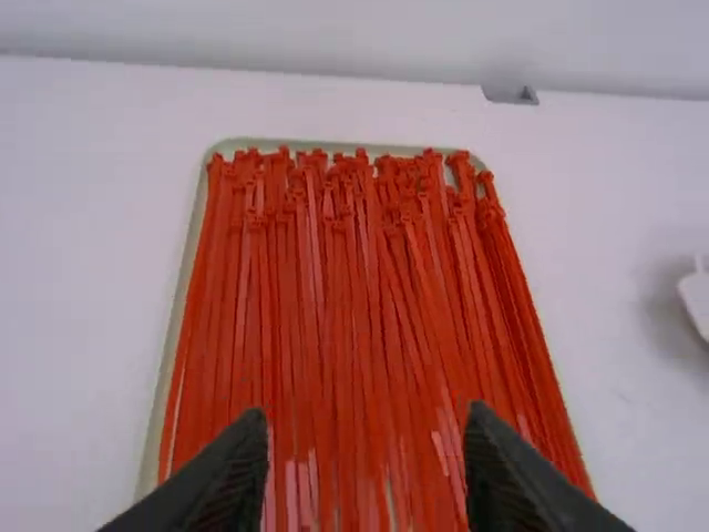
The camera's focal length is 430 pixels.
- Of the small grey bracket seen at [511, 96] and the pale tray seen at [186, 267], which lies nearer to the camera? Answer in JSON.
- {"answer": "pale tray"}
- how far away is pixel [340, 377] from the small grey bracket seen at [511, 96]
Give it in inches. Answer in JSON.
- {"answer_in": 16.4}
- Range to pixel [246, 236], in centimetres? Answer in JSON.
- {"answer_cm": 33.3}
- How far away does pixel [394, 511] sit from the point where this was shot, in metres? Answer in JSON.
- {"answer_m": 0.242}
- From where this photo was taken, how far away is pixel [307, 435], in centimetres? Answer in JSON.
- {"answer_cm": 25.8}
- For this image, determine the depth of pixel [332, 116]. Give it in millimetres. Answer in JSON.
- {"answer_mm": 447}
